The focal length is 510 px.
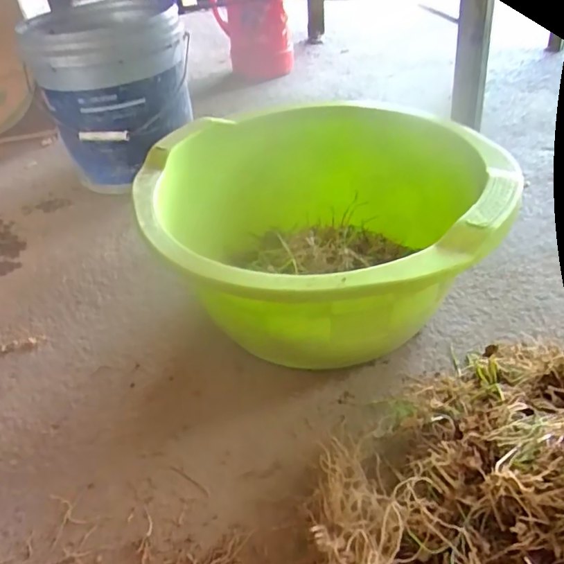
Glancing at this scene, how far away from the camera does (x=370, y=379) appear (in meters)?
0.531

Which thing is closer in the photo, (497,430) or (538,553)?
(538,553)

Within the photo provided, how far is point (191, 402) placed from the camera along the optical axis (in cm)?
52.9

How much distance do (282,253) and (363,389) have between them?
16.3cm

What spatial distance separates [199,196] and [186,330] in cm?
16.9

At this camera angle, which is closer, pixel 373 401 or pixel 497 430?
pixel 497 430

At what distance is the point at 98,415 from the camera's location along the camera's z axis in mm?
533

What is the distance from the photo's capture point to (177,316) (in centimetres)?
63.4

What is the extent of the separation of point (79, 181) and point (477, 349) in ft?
2.446

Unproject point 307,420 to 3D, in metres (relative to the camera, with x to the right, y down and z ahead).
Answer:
(0.025, 0.135, 0.498)

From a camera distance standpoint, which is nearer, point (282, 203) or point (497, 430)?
point (497, 430)

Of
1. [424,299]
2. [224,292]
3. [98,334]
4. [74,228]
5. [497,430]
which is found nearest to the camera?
[497,430]

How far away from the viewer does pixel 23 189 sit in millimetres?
972

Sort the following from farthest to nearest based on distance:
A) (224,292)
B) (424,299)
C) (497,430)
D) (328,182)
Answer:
(328,182) → (424,299) → (224,292) → (497,430)

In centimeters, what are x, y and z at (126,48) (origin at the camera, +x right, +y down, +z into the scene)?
(-23.2, -34.8, 76.4)

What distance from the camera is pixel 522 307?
586mm

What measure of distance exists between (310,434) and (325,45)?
1.448 metres

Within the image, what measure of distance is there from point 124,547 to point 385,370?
294 mm

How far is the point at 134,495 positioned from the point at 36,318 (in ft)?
1.048

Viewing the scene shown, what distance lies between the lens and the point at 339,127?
0.661 m

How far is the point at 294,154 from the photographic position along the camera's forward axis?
675 mm

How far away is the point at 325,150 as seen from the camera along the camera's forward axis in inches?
26.60

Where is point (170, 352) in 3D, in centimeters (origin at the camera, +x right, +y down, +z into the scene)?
(-13.0, 8.2, 59.2)
